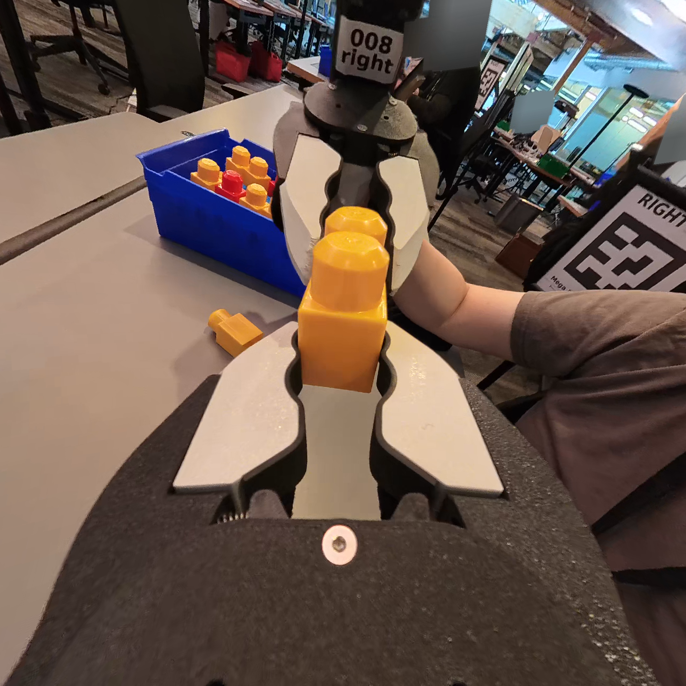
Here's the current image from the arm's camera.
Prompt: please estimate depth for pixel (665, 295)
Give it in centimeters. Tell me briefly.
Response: The distance from the camera to pixel (665, 295) is 31.2 centimeters.

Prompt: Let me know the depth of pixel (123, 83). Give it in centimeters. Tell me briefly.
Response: Pixel (123, 83) sits 235.2 centimeters from the camera.

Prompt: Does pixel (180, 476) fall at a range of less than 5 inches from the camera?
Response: yes

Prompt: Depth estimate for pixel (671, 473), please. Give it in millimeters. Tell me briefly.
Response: Measured from the camera, pixel (671, 473) is 260 millimeters away.

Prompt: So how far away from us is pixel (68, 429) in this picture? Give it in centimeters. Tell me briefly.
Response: Pixel (68, 429) is at a depth of 22.8 centimeters.

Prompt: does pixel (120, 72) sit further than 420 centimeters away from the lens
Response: no

